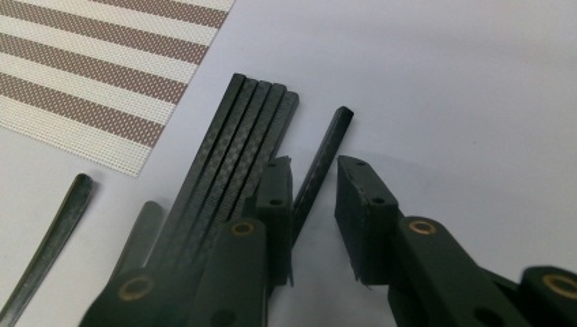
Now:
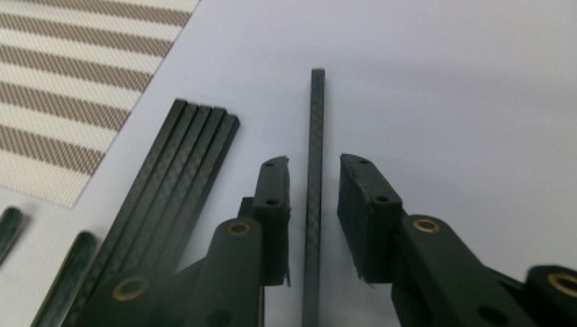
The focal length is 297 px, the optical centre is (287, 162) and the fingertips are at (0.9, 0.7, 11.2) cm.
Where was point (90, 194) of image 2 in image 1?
[153, 165]
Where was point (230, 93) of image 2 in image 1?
[289, 69]
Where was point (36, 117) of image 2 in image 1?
[96, 87]
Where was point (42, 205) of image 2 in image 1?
[109, 173]
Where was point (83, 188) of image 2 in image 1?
[145, 159]
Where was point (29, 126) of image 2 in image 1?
[90, 95]
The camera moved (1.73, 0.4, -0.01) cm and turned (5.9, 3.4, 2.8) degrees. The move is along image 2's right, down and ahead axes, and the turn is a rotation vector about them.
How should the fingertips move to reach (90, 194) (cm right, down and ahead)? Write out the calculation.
Same point in image 1: (153, 165)
Lens distortion: small
Without the rotation = (153, 165) rotated by (-5.9, -3.4, -2.8) degrees = (131, 204)
Disparity in x = 131 − 90 = 41 px
Pixels from centre = 131 − 287 = -156 px
Depth = (focal length × move right − pixels from centre × move ahead) / disparity = (297 × 1.73 − (-156) × (-0.01)) / 41 = (513.81 − 1.56) / 41 = 512.25 / 41 = 12.5 cm
Right of the camera = (x − centre x) × depth / focal length = (90 − 287) × 12.5 / 297 = -8.3 cm
Down from the camera = (y − centre y) × depth / focal length = (194 − 162) × 12.5 / 297 = 1.3 cm
From the fingertips = (right, down, depth) − fingertips = (-8.3, 1.3, 12.5) − (0.9, 0.7, 11.2) = (-9.2, 0.6, 1.3) cm
Is that point where the fingertips would close? no
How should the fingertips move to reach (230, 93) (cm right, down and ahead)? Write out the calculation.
Same point in image 1: (289, 69)
Lens distortion: small
Without the rotation = (289, 69) rotated by (-5.9, -3.4, -2.8) degrees = (268, 102)
Disparity in x = 268 − 230 = 38 px
Pixels from centre = 268 − 287 = -19 px
Depth = (focal length × move right − pixels from centre × move ahead) / disparity = (297 × 1.73 − (-19) × (-0.01)) / 38 = (513.81 − 0.19) / 38 = 513.62 / 38 = 13.5 cm
Right of the camera = (x − centre x) × depth / focal length = (230 − 287) × 13.5 / 297 = -2.6 cm
Down from the camera = (y − centre y) × depth / focal length = (93 − 162) × 13.5 / 297 = -3.1 cm
From the fingertips = (right, down, depth) − fingertips = (-2.6, -3.1, 13.5) − (0.9, 0.7, 11.2) = (-3.5, -3.8, 2.3) cm
Is that point where the fingertips would close? no
